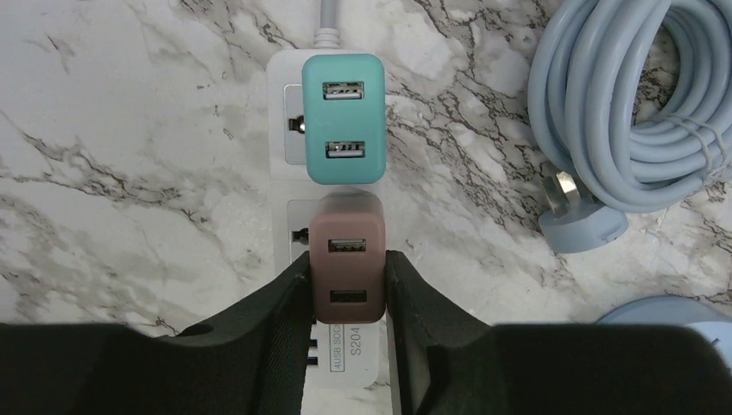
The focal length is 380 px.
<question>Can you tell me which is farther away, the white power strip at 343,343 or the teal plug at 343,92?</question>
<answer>white power strip</answer>
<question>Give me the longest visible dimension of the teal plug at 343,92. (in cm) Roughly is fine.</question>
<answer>4</answer>
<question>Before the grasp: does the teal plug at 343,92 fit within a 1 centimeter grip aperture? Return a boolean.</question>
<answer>false</answer>
